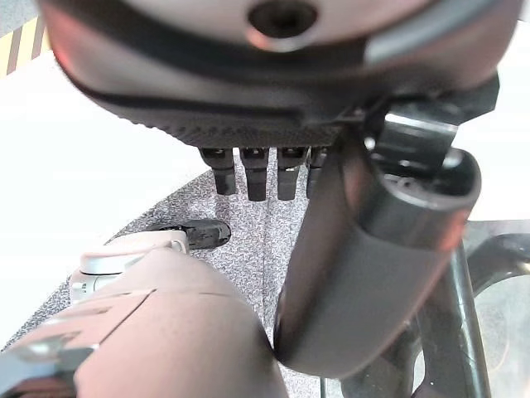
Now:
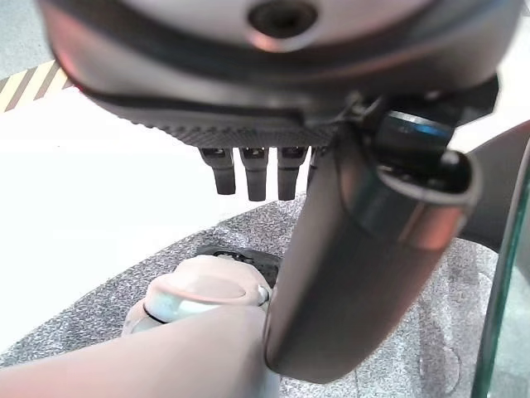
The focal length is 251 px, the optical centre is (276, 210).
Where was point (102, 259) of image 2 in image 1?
[55, 260]
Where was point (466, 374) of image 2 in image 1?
hidden
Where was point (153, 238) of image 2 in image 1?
[98, 231]
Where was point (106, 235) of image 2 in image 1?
[51, 239]
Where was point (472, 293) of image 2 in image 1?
hidden
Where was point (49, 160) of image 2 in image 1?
out of view
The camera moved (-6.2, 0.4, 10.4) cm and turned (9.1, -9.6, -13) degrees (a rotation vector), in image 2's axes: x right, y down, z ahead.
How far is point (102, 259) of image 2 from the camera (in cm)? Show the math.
Same point in image 1: (55, 260)
Lens distortion: small
With the camera's turn undone = (55, 260) rotated by (-9.1, 9.6, 13) degrees = (107, 251)
Disparity in y = 251 - 259 = -8 px, too small to triangulate
Estimated depth ~ 47.4 cm
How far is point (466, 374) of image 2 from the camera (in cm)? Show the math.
Same point in image 1: hidden, so can't triangulate
Estimated depth ~ 54.4 cm
